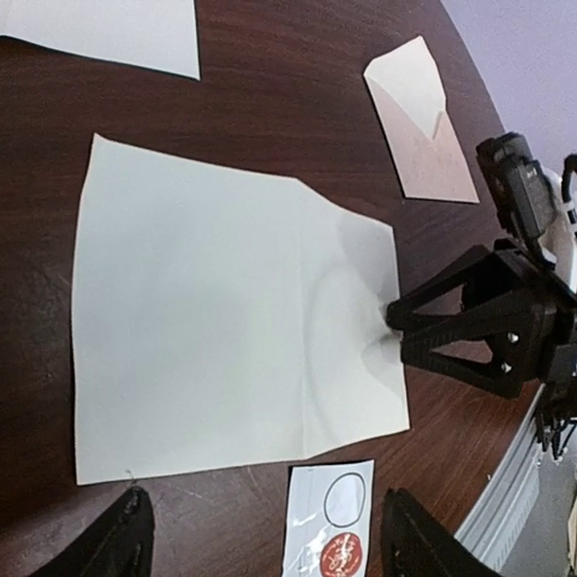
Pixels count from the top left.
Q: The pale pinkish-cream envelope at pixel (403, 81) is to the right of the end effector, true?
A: yes
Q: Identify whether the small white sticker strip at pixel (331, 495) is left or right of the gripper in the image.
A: right
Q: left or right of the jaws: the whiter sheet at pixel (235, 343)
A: left
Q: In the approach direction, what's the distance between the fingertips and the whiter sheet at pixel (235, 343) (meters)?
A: 0.094
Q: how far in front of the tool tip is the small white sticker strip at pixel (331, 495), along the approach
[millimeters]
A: 76
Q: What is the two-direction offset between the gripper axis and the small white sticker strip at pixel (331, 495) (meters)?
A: right 0.035 and down 0.091
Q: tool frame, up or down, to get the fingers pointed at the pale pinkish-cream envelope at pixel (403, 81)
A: up
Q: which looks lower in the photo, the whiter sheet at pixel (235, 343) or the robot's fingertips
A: the robot's fingertips
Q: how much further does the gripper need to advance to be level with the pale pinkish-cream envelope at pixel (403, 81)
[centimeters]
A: 32.2
